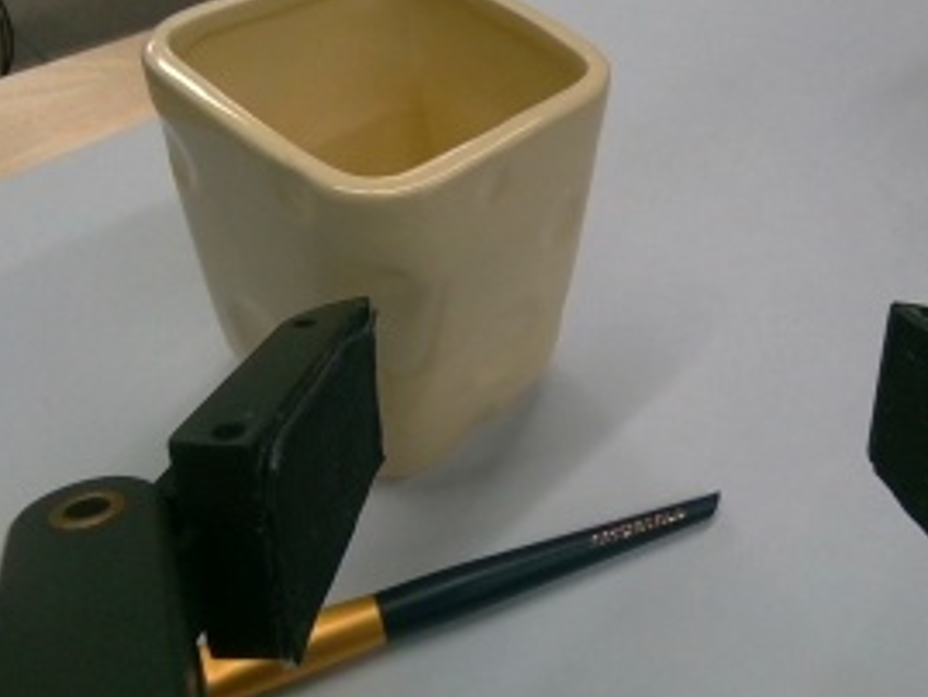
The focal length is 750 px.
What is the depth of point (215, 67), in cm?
17.7
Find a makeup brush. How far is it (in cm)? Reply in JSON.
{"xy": [377, 619], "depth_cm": 18.8}
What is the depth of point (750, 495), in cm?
23.6
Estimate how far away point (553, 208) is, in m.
0.180
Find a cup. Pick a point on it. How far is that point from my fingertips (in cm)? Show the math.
Where the fingertips would meet: pixel (618, 355), depth ≈ 11.2 cm
Cup: pixel (377, 98), depth ≈ 21.9 cm
Forward = object depth − fingertip depth = 21.9 − 11.2 = 10.7 cm
Right of the fingertips ≈ -6.1 cm
Down from the fingertips ≈ -7.4 cm
Straight-line distance = √(forward² + right² + down²) = √(10.7² + (-6.1)² + (-7.4)²) = 14.4 cm
